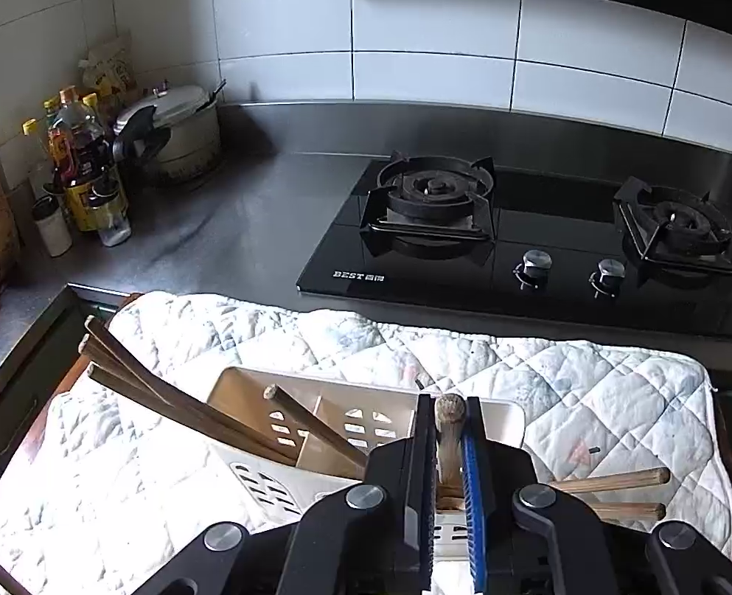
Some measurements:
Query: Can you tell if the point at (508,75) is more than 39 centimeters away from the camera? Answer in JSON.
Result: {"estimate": true}
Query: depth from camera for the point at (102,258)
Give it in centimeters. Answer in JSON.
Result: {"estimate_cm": 72.1}
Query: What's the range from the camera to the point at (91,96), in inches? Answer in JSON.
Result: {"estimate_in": 28.8}
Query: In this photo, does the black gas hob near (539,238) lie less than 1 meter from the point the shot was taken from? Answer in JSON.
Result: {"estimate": true}
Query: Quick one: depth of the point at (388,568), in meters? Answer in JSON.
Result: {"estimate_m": 0.065}
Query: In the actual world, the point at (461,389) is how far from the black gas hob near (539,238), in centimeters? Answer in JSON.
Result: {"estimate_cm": 34.6}
